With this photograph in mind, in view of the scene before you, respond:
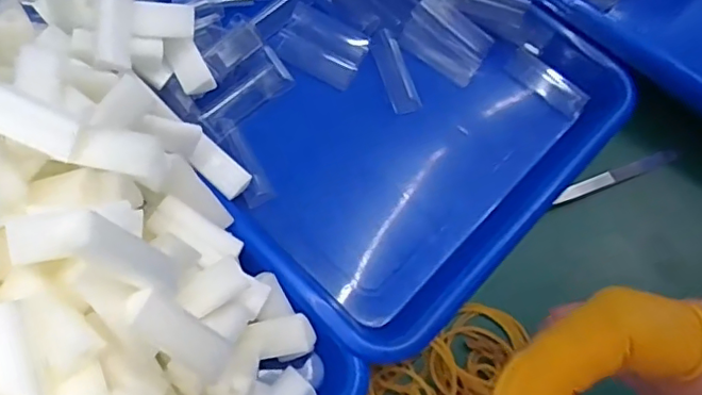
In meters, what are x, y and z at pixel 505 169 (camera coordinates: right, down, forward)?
(0.095, -0.018, 0.396)

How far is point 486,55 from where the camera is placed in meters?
0.411

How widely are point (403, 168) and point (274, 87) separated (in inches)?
3.85

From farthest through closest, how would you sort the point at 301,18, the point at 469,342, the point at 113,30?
the point at 301,18 → the point at 469,342 → the point at 113,30

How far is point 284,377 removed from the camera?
31.1 centimetres

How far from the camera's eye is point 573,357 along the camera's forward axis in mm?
168

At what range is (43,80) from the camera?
0.233 m

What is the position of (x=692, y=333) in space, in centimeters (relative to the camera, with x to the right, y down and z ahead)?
(8.6, 3.4, 16.9)

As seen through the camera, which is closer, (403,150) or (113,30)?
(113,30)

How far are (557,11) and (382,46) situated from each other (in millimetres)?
116

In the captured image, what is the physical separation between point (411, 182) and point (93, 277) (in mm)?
224

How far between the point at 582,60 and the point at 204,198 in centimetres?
25.9

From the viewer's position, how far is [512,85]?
16.17 inches

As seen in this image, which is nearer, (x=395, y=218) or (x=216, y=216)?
(x=216, y=216)

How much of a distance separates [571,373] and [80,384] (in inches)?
6.40

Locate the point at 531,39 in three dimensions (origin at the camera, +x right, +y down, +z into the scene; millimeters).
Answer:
(115, -104, 408)

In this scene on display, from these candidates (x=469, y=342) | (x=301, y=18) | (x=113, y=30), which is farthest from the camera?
(x=301, y=18)

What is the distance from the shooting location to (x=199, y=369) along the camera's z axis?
0.754 feet

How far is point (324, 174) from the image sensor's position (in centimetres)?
37.8

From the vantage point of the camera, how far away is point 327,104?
383 mm

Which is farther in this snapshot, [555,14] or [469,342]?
[555,14]

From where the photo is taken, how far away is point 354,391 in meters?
0.304

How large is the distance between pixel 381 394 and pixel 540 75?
22.6 centimetres
